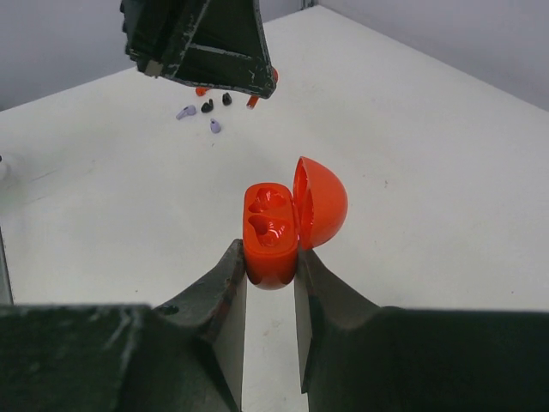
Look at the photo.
**Question:** How far would I have to move to get from point (489, 36) to point (505, 225) in a straight line in millimetres?
**Answer:** 345 millimetres

**Question:** How far from the camera would you say point (489, 36) is in millimetres?
**Answer:** 524 millimetres

**Question:** What's the z-distance of point (263, 241) from the camera in millimetres?
**Answer:** 125 millimetres

